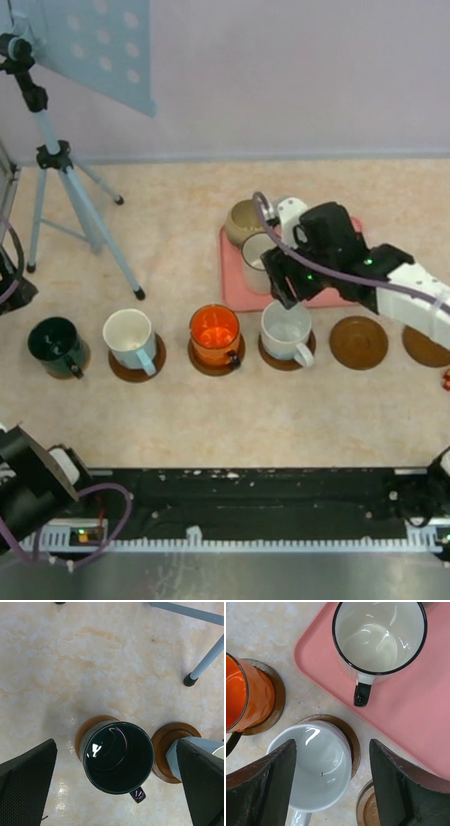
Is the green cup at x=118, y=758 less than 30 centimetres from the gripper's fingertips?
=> yes
